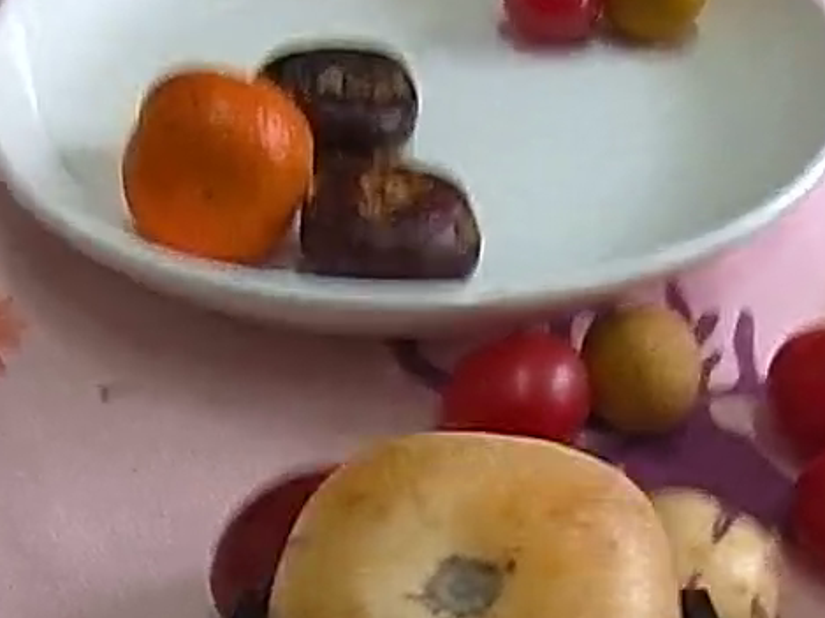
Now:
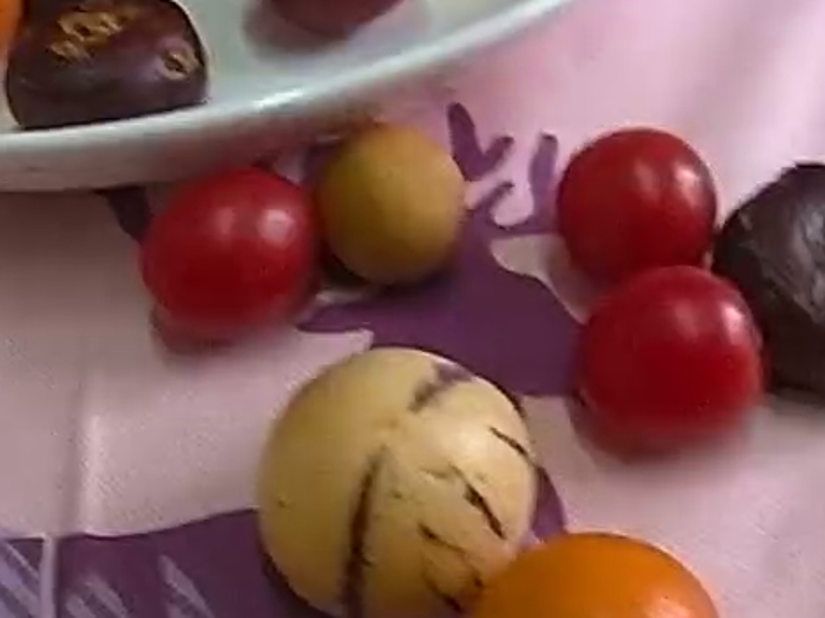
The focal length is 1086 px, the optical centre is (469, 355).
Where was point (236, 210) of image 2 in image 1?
[530, 370]
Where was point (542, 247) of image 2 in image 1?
[749, 409]
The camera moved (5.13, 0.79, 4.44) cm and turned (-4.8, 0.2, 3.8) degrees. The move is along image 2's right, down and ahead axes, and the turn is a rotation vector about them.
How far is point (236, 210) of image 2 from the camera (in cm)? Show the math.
Same point in image 1: (530, 370)
Lens distortion: small
With the camera's turn undone = (530, 370) rotated by (4.8, -0.2, -3.8) degrees = (524, 275)
Disparity in x = 524 - 236 = 288 px
Pixels from centre = 524 - 469 = 55 px
Depth = (focal length * move right - pixels from centre * move ahead) / disparity = (1086 * 5.13 - 55 * 4.44) / 288 = (5571.18 - 244.2) / 288 = 5326.98 / 288 = 18.5 cm
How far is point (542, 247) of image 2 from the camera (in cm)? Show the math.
Same point in image 1: (749, 409)
Lens distortion: small
With the camera's turn undone = (749, 409) rotated by (4.8, -0.2, -3.8) degrees = (745, 299)
Disparity in x = 745 - 542 = 203 px
Pixels from centre = 745 - 469 = 276 px
Depth = (focal length * move right - pixels from centre * move ahead) / disparity = (1086 * 5.13 - 276 * 4.44) / 203 = (5571.18 - 1225.44) / 203 = 4345.74 / 203 = 21.4 cm
